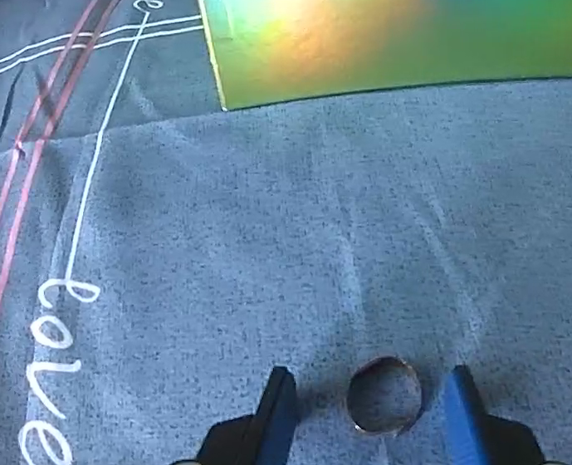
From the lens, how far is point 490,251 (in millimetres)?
148

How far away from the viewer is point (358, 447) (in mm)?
118

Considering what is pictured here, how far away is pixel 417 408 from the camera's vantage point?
122 millimetres

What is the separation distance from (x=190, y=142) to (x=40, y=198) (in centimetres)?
6.6

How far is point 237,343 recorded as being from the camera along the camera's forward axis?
0.141m

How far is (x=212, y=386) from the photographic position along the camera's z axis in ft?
0.439

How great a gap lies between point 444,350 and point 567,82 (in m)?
0.144

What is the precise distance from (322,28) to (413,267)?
0.092 meters

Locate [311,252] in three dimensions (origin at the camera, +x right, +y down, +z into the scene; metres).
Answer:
(0.008, 0.006, 0.157)

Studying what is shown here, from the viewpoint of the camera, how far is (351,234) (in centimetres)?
15.9

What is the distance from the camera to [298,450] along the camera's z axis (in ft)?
0.392

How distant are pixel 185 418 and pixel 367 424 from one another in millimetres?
48

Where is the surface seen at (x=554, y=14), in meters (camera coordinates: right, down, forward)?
(0.104, -0.089, 0.170)

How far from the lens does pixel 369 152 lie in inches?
7.12

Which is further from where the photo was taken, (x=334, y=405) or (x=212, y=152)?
(x=212, y=152)

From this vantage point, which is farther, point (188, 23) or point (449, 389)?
point (188, 23)

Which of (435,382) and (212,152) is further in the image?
(212,152)
